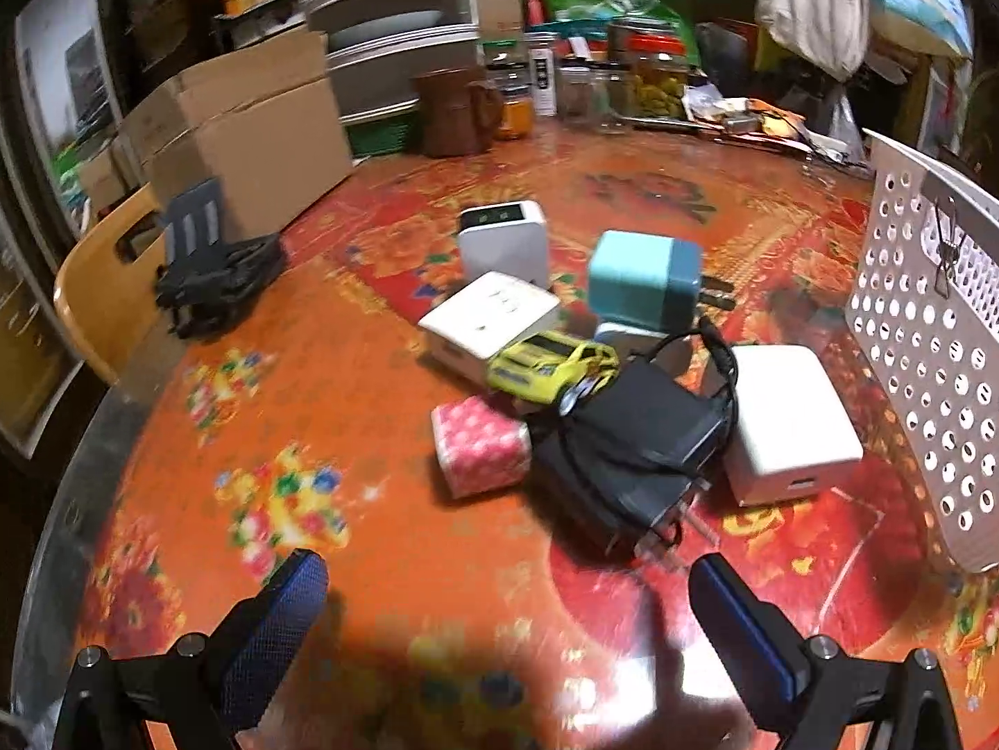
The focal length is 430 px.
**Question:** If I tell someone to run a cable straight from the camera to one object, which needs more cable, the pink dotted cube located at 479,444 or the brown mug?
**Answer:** The brown mug.

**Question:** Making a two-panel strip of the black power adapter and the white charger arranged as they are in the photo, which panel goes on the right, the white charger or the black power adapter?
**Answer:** The white charger.

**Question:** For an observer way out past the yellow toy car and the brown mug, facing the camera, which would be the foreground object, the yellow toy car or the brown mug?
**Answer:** The brown mug.

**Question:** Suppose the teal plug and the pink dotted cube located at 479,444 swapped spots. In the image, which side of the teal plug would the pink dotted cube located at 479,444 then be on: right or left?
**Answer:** Right.

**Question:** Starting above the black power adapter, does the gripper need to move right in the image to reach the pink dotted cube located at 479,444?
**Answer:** No.

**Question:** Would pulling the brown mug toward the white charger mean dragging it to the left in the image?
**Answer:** No.

